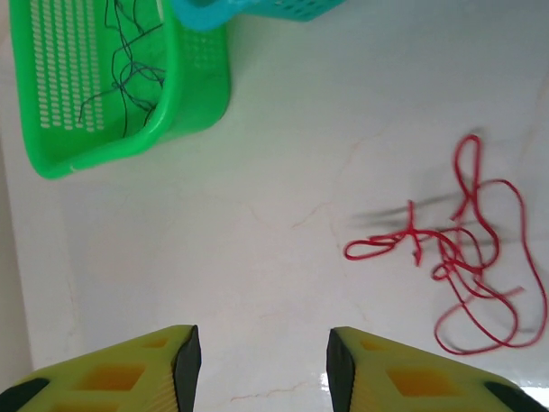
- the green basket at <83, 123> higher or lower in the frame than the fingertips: higher
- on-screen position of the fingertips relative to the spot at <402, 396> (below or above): above
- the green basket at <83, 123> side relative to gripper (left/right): left
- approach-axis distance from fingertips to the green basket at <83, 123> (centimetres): 36
